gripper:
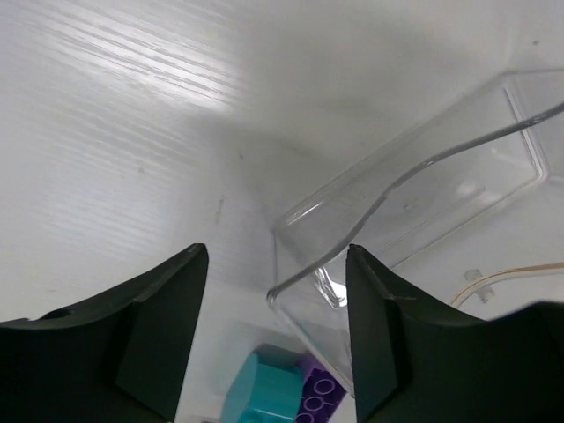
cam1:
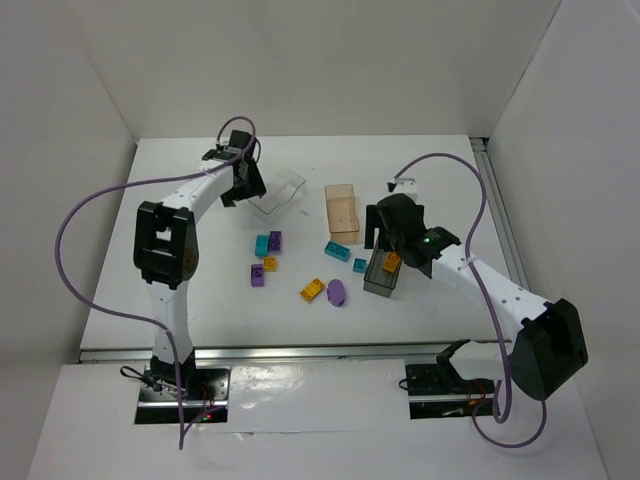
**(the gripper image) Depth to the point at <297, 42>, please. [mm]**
about 165 mm

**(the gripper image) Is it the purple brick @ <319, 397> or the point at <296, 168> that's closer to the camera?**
the point at <296, 168>

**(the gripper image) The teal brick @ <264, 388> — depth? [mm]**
about 203 mm

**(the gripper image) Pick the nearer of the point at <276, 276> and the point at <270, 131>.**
the point at <270, 131>

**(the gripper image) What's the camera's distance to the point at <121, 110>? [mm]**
about 170 mm

